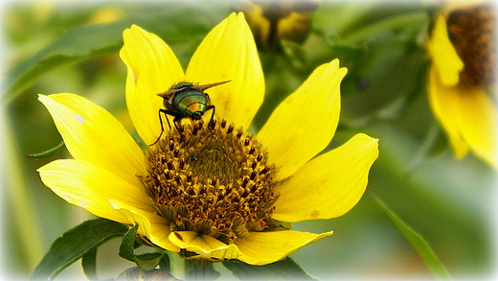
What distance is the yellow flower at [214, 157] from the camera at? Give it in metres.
0.108 metres
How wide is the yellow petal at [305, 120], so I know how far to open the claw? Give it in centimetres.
0.7 centimetres
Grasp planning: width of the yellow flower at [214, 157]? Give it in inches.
1.3 inches
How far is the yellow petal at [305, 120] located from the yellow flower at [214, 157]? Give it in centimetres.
1.1 centimetres
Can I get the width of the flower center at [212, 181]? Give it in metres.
0.016 metres
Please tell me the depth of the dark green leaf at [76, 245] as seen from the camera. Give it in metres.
0.097 metres
